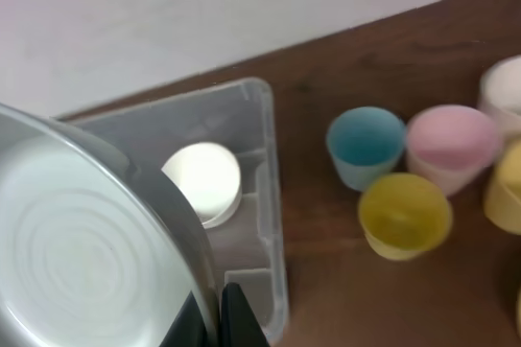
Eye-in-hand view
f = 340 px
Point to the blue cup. [364, 146]
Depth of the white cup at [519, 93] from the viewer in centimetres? 33.8 centimetres
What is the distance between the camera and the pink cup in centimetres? 34.7 centimetres
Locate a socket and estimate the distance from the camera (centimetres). not in the image
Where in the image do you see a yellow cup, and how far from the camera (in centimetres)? [403, 213], 35.7 centimetres
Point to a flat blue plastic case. not found
